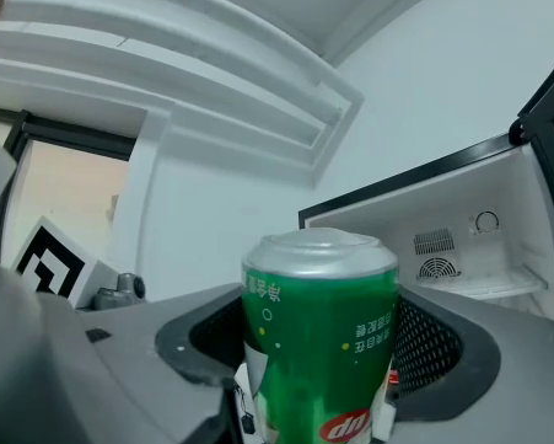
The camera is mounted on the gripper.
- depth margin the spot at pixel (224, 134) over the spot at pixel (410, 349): 0.934 m
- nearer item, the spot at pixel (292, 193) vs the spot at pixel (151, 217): The spot at pixel (151, 217)
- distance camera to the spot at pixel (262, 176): 1.057 m
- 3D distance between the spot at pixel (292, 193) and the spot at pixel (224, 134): 0.531 m
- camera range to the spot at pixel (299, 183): 1.154 m
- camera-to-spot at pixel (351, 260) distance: 0.061 m
